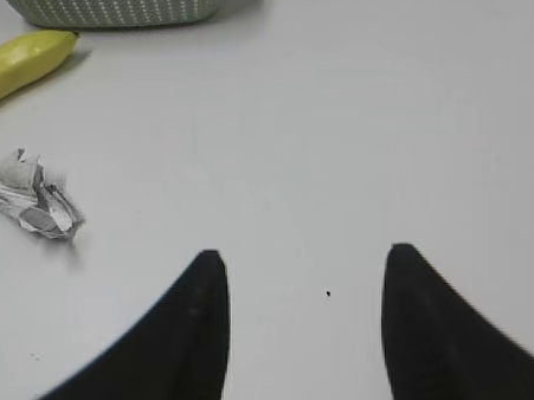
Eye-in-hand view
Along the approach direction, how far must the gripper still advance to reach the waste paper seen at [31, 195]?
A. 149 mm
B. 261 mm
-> B
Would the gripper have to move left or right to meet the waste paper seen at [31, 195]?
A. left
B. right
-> A
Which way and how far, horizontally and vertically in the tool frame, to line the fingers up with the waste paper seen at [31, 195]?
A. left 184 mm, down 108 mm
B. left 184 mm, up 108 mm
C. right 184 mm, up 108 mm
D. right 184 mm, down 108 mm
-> A
